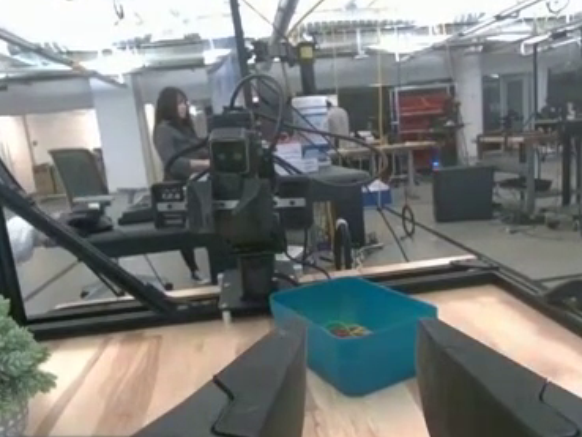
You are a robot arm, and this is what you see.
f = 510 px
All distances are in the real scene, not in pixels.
Now find how far pixel (167, 344) is from pixel (571, 106).

About 16.4 feet

From the camera, how far is pixel (571, 106)?

About 15.3 feet

Estimate the camera's range to pixel (167, 344).

About 2.2 feet

Say whether pixel (237, 343) sits closer to the lens than pixel (339, 22) does. Answer yes or no.

Yes

